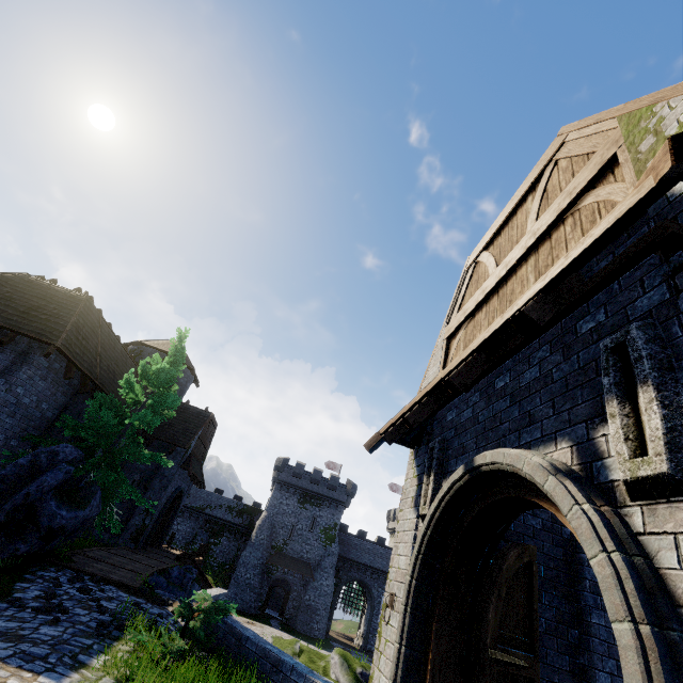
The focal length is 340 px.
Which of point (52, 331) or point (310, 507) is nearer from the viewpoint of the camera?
point (52, 331)

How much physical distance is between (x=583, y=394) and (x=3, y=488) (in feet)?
48.7

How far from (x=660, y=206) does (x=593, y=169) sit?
1.58 meters

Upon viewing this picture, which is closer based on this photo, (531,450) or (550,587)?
(531,450)

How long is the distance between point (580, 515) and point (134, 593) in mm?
13441

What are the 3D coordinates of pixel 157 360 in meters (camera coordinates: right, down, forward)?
(-8.70, 0.88, 16.14)

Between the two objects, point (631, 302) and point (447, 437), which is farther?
point (447, 437)

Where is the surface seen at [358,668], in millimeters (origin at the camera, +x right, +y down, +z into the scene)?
(821, 16238, 16953)

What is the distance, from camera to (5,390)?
11.5 meters

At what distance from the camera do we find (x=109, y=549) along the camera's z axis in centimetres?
1659

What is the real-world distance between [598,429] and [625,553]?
3.24 ft

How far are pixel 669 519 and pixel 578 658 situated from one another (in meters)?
5.31

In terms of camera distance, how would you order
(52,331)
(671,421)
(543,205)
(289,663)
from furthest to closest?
(52,331) > (289,663) > (543,205) > (671,421)

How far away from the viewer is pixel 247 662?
675cm

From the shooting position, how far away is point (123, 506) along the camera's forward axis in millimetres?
20422

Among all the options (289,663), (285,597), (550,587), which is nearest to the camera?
(550,587)

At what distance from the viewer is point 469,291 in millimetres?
7418

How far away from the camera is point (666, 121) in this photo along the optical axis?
3289mm

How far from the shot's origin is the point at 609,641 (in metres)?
5.28

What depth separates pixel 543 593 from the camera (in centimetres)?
570

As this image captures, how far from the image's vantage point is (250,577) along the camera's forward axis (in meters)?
39.7

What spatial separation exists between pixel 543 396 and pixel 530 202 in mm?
3916

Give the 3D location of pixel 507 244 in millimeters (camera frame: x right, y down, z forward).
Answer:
(3064, -1783, 6305)
